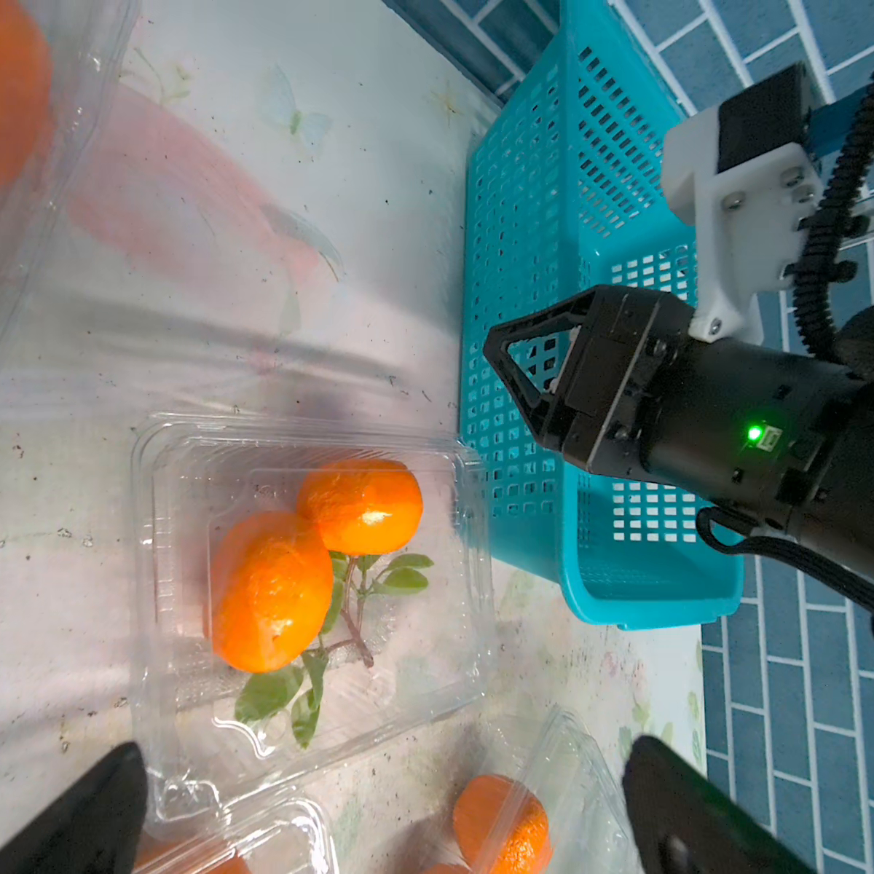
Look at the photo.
Report the distance the container seen at x=220, y=468 lies ahead of the fingertips along the gripper's heading.
Options: 0.150 meters | 0.032 meters | 0.069 meters
0.150 meters
Report the distance the teal basket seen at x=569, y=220 lies ahead of the fingertips along the gripper's heading.
Options: 0.129 meters | 0.238 meters
0.238 meters
Is the pointing axis of your fingers within 0.04 meters of the container seen at x=220, y=468?
Options: Yes | No
No
You're trying to reach the teal basket. Move left or right?
Options: right | left
right
Should the gripper go up or down in the onboard camera view so it's aimed squarely at the teal basket?
Options: down | up
up
